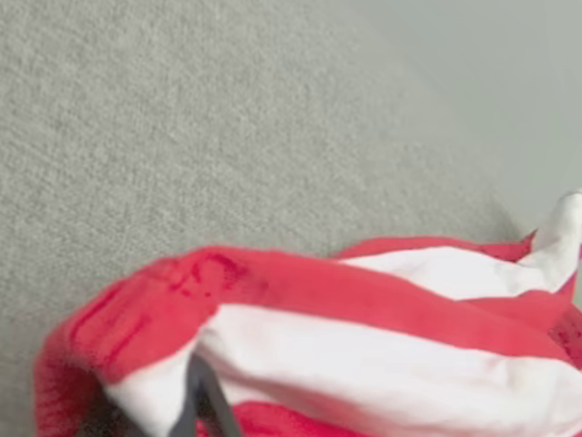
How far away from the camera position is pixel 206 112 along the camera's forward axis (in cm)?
19.7

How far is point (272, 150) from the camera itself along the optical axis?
0.214 m

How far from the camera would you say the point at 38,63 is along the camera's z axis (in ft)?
0.509

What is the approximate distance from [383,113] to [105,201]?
169 millimetres

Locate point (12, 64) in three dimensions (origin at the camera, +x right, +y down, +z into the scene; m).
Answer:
(-0.059, -0.033, 0.149)

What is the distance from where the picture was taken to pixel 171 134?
0.180m

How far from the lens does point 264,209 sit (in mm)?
197

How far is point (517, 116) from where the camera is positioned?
2.716 ft

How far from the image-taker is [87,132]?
6.19 inches

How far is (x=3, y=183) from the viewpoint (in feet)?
0.434

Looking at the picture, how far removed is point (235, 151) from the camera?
199 mm

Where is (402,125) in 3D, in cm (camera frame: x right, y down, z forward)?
(4.4, -3.7, 31.0)

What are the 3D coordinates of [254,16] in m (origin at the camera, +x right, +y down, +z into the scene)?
(-0.013, -0.067, 0.251)
